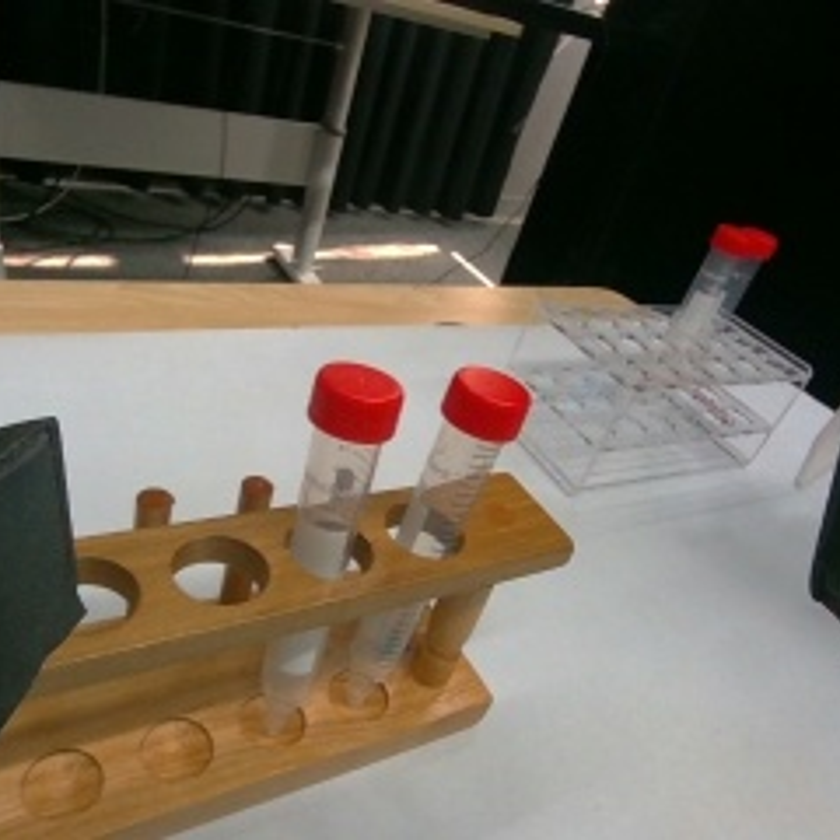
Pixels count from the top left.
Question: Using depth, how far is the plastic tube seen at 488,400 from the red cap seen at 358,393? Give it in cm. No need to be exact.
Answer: 4

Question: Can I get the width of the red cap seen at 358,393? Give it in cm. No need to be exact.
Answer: 2

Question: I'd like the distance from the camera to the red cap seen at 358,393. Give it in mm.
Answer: 167

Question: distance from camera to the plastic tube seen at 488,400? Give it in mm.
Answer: 184

